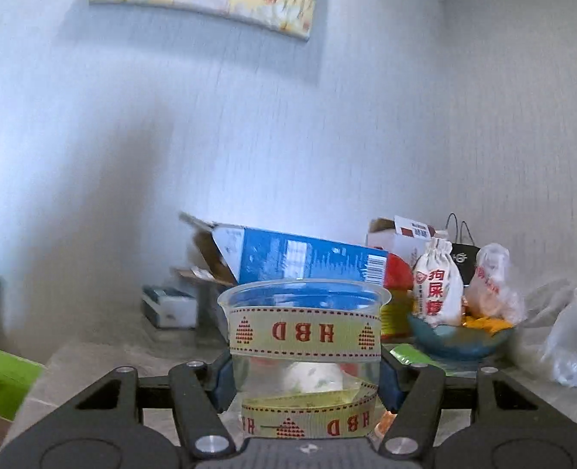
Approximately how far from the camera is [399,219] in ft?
2.906

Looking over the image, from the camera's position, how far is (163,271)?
0.720m

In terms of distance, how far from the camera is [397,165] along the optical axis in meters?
1.020

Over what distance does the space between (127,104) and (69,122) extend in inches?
6.17

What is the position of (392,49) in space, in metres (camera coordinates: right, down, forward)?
(0.375, -0.716, 1.026)

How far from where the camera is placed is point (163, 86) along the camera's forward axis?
0.716 meters

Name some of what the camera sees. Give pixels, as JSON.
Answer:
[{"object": "clear plastic cup", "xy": [304, 350]}]

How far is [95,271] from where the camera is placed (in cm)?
65.0

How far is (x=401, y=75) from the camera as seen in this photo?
1038mm

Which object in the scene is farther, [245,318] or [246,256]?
[246,256]

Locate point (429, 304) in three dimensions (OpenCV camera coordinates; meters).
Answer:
(0.268, 0.129, 0.558)

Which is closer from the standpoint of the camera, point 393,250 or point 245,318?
point 245,318

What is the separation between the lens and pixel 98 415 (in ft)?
0.192

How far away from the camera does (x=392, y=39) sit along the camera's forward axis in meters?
1.027

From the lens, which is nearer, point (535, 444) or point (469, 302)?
point (535, 444)

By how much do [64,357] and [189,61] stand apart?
74.1 centimetres

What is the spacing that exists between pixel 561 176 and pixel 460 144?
0.443 meters

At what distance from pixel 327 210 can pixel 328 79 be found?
41.8 centimetres
